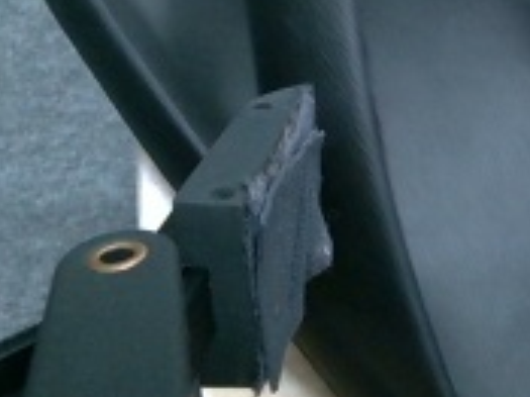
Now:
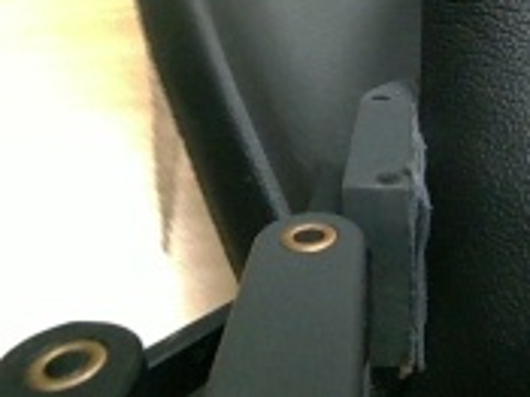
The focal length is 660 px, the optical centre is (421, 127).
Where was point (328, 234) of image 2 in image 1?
on the gripper
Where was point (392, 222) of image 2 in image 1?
on the gripper
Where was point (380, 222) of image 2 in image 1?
on the gripper
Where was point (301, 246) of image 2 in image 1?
on the gripper
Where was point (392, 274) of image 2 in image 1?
on the gripper
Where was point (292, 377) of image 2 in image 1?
on the gripper
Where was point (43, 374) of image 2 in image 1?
on the gripper
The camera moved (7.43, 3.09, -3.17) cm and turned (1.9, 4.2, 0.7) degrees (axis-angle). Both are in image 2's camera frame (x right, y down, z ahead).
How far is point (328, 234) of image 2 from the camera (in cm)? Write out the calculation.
In image 1: it moves with the camera, so can't triangulate
Estimated depth ≈ 7.4 cm
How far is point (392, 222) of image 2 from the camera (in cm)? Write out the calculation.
In image 1: it moves with the camera, so can't triangulate
Estimated depth ≈ 7.6 cm
